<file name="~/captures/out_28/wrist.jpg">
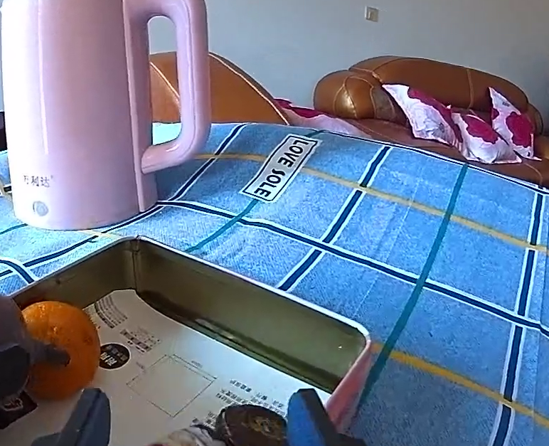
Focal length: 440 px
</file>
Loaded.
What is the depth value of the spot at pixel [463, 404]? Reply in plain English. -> The spot at pixel [463, 404] sits 199 mm from the camera.
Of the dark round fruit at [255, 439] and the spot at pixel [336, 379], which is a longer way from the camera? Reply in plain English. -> In this photo, of the dark round fruit at [255, 439] and the spot at pixel [336, 379], the more distant one is the spot at pixel [336, 379].
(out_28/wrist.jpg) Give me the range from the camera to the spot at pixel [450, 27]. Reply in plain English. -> Along the camera's viewing axis, the spot at pixel [450, 27] is 2779 mm out.
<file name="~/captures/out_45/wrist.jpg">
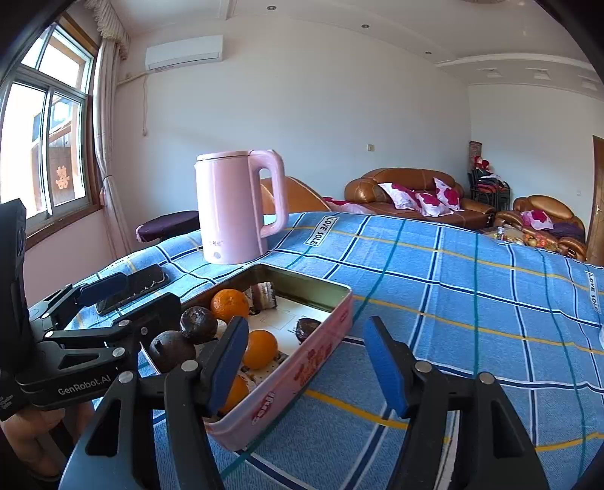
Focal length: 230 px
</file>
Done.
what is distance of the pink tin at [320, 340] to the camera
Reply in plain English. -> The pink tin at [320, 340] appears at a camera distance of 194 mm.
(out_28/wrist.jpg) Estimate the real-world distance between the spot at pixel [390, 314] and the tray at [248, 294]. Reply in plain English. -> The estimated distance from the tray at [248, 294] to the spot at pixel [390, 314] is 106 mm.
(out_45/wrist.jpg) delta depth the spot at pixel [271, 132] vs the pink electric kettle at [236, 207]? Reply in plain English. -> Compared with the pink electric kettle at [236, 207], the spot at pixel [271, 132] is farther from the lens by 1676 mm.
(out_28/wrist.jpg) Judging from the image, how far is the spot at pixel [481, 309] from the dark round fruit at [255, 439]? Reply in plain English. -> As the crow flies, the spot at pixel [481, 309] to the dark round fruit at [255, 439] is 195 mm.
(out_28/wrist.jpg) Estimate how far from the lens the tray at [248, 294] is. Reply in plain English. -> The image puts the tray at [248, 294] at a depth of 208 mm.
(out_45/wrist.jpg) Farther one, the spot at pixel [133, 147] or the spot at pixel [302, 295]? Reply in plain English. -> Of the spot at pixel [133, 147] and the spot at pixel [302, 295], the more remote from the camera is the spot at pixel [133, 147].
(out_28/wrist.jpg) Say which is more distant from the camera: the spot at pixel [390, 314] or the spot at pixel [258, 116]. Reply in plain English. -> Of the spot at pixel [390, 314] and the spot at pixel [258, 116], the more distant from the viewpoint is the spot at pixel [258, 116].
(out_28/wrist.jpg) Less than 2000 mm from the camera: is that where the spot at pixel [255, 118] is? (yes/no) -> yes
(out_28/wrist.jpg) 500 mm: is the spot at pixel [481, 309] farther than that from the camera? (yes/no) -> no
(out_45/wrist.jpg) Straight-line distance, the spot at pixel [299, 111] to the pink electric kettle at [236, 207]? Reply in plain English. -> The estimated distance from the pink electric kettle at [236, 207] to the spot at pixel [299, 111] is 2238 mm.
